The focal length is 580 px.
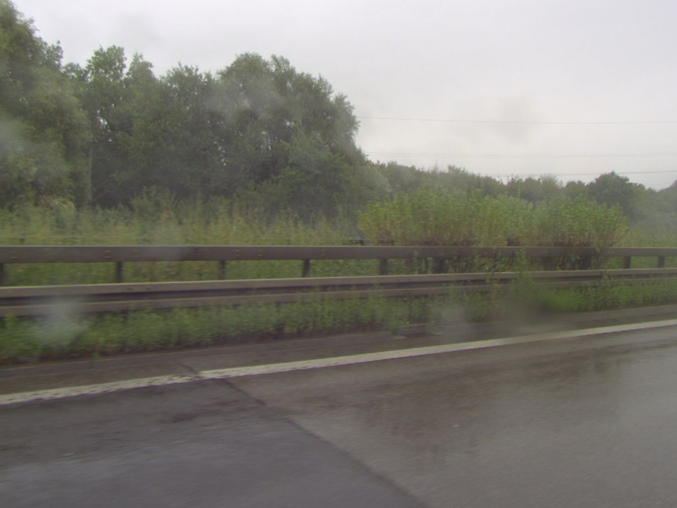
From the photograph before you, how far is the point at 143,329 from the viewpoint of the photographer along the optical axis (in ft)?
21.3

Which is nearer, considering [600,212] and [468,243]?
[468,243]

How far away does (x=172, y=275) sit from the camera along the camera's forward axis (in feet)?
24.8

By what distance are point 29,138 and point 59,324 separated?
28.9 metres

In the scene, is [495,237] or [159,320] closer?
[159,320]

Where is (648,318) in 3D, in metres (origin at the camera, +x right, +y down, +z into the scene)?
(5.07, 1.00, 10.23)

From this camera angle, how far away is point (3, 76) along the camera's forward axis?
34185 mm

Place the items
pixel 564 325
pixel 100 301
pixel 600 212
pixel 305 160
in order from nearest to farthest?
1. pixel 100 301
2. pixel 564 325
3. pixel 600 212
4. pixel 305 160

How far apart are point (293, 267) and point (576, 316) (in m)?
5.51

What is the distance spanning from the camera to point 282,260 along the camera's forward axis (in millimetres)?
8630

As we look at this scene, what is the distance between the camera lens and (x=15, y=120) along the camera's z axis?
95.6 ft

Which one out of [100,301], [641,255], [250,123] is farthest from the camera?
[250,123]

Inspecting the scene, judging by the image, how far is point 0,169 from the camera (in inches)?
1137

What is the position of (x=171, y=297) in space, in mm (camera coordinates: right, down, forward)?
(-1995, 499, 6825)

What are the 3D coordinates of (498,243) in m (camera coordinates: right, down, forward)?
(2.74, -0.19, 10.45)

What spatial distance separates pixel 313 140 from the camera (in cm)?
3404

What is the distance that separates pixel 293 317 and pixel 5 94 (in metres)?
37.3

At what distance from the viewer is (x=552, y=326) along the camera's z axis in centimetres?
890

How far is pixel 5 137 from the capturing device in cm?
2851

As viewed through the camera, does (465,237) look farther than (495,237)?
No

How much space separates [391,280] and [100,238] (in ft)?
13.9

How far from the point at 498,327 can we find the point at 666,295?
17.7ft

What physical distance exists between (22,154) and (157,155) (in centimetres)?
870
